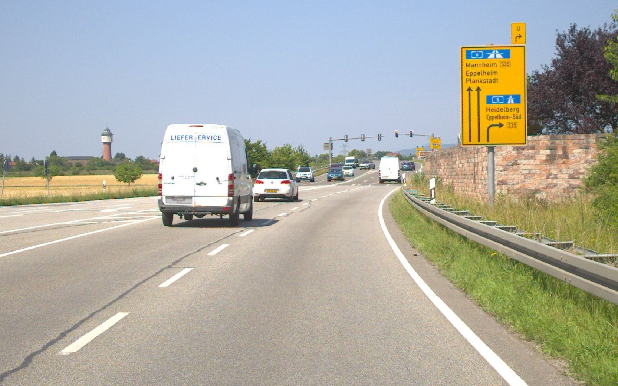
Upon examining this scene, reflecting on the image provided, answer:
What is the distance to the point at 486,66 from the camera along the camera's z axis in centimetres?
3692

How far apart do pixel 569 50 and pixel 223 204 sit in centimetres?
2064

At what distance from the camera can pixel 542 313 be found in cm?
1284

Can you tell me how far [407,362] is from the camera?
10117 millimetres

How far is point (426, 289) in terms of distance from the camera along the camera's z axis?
16.2 meters

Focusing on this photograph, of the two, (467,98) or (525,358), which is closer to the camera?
(525,358)

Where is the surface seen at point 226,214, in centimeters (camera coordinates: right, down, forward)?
(-210, 54, 3222)

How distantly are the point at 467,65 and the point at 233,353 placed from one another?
1074 inches

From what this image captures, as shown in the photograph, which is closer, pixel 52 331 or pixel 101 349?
pixel 101 349

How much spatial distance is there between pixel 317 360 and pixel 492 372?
1406 millimetres

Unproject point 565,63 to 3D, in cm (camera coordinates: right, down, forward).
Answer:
(968, -487, 4795)

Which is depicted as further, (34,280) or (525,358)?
(34,280)

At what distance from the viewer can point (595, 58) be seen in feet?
152

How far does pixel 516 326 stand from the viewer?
40.8 ft

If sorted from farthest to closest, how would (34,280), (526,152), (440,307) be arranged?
1. (526,152)
2. (34,280)
3. (440,307)

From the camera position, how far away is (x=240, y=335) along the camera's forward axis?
11756 mm

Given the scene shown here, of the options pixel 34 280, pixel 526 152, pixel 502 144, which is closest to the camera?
pixel 34 280

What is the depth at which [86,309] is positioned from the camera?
13.7 meters

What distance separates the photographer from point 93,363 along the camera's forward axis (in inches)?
395

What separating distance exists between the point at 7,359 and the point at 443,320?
4679 millimetres

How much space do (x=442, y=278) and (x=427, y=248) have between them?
632 cm

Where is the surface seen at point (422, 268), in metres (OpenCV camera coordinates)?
(1.74, 1.16, 19.48)

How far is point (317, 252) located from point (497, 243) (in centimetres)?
609
